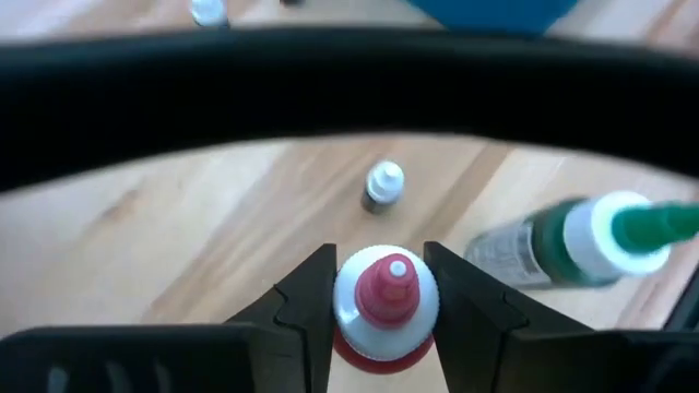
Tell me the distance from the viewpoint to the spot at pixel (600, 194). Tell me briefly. Roughly 22.0 centimetres from the viewpoint.
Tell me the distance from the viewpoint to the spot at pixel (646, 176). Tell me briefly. Roughly 22.4 centimetres from the viewpoint.
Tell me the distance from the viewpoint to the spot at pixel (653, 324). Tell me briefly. Roughly 20.2 centimetres from the viewpoint.
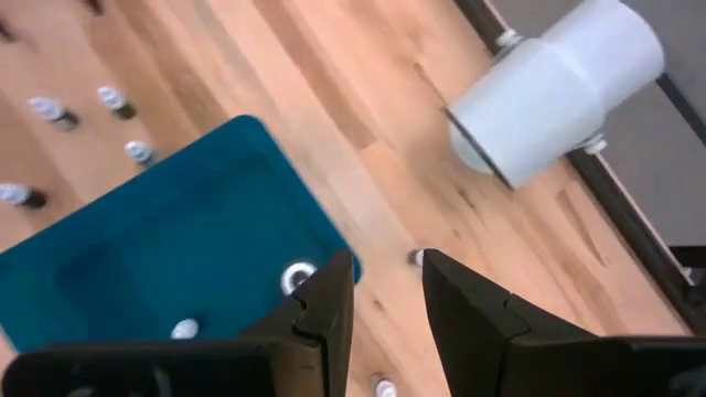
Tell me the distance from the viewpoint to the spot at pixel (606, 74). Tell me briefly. Roughly 27.3 centimetres from the viewpoint.
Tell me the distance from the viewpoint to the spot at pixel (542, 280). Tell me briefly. Roughly 41.3 centimetres from the viewpoint.
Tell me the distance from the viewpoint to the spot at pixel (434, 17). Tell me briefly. Roughly 45.2 centimetres from the viewpoint.
